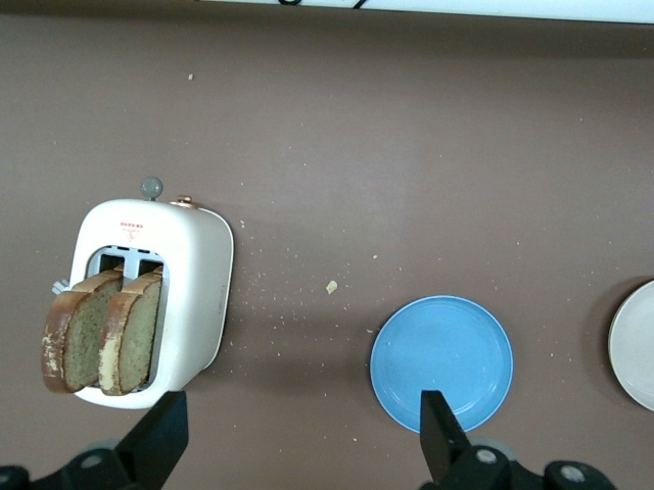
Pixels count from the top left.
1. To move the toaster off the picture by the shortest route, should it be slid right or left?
left
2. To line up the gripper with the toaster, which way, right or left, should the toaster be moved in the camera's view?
right
